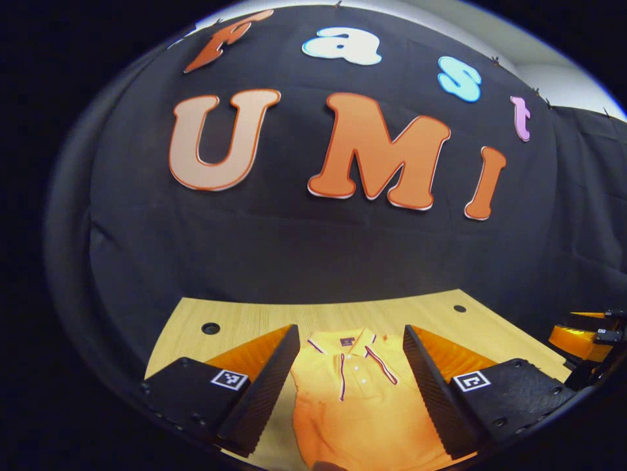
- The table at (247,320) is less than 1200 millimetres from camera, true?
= yes
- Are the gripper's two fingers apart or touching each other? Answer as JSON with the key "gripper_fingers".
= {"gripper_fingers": "apart"}
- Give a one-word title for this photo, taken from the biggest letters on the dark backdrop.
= UMI
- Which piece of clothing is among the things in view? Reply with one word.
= Shirt
